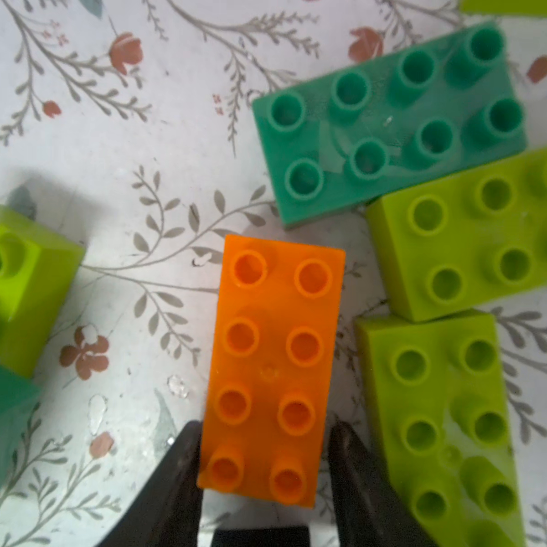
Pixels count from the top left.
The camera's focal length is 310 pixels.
What's the range from the camera to the loose orange brick? Answer in a sentence.
Answer: Measured from the camera, the loose orange brick is 8.5 centimetres away.
How much is the width of the loose orange brick? Answer in a sentence.
Answer: For the loose orange brick, the width is 3.4 centimetres.
